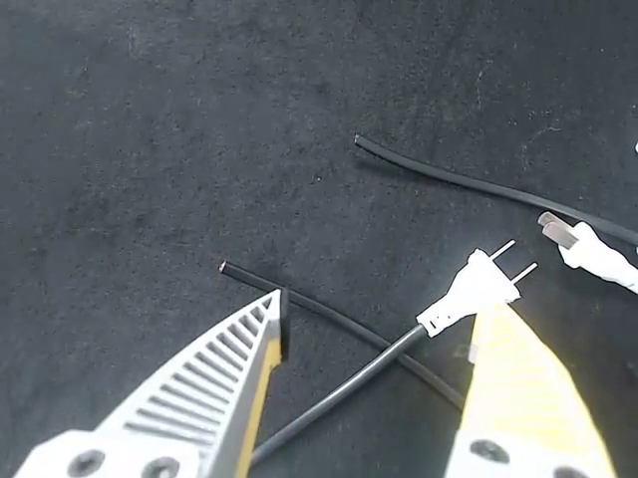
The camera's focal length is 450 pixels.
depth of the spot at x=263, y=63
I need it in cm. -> 23.1
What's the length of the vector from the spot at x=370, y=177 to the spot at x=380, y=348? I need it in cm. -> 7.6
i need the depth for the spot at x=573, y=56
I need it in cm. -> 22.2
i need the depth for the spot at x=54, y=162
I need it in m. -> 0.220
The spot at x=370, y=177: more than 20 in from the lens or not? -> no
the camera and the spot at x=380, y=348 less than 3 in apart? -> no
